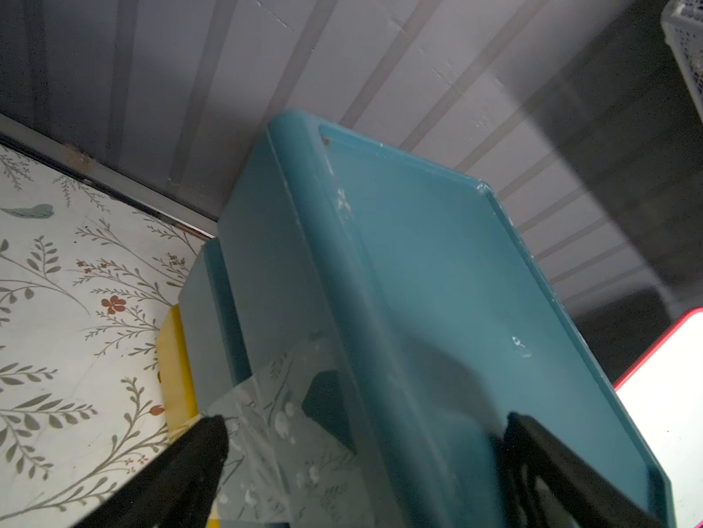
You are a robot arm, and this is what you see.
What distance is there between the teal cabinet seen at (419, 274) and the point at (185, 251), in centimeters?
26.4 cm
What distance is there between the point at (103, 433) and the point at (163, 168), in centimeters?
22.1 cm
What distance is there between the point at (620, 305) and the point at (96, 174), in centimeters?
65.4 cm
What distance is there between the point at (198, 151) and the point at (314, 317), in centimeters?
27.3 cm
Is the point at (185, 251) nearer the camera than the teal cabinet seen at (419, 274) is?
No
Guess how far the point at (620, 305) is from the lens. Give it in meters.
0.412 m
